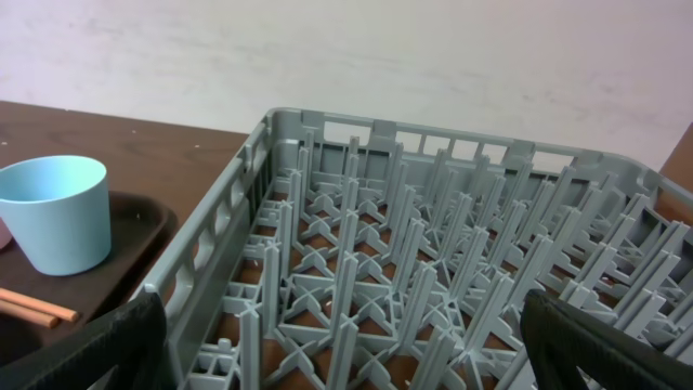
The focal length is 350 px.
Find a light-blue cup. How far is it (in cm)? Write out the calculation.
Position in the image: (54, 187)
Opposite edges: (51, 156), (58, 274)
Size in the image = sqrt((58 - 51)**2 + (274 - 156)**2) = 118 px
Actual size ~ 10.1 cm
Depth = focal length * actual size / size in the image = 350 * 10.1 / 118 = 30.0 cm
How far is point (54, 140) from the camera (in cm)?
50.8
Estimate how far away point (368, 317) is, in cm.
29.5
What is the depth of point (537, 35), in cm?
52.6
